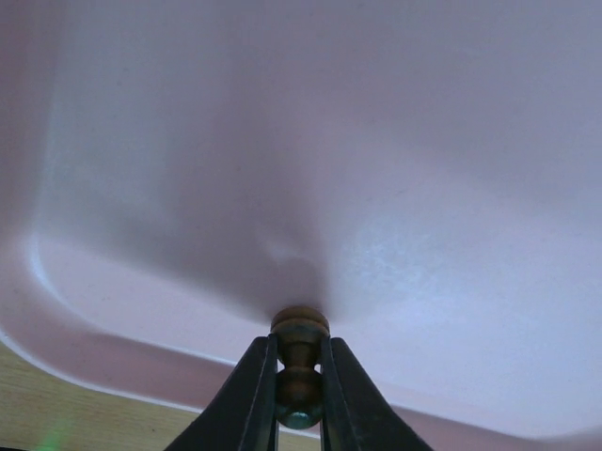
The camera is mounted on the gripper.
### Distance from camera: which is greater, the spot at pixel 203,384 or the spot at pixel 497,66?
The spot at pixel 203,384

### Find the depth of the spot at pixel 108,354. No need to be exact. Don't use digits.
Ten centimetres

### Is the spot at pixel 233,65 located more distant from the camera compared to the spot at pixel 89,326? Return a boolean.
False

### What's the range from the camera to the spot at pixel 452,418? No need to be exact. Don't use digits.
Thirteen centimetres

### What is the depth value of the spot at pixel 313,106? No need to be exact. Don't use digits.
Seven centimetres

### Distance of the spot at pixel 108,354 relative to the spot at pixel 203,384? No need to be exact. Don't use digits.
Three centimetres

